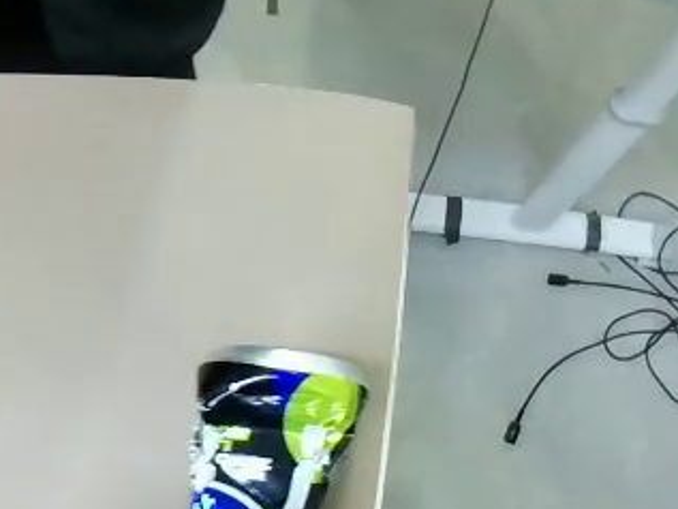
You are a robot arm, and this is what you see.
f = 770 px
point (396,118) distance from lens (inches): 11
point (180,65) depth from viewpoint (inches): 13
point (475,259) z-depth (inches): 46
nearer to lens (point (627,450) / point (71,37)): point (71,37)
range to point (574,20) (inches): 51
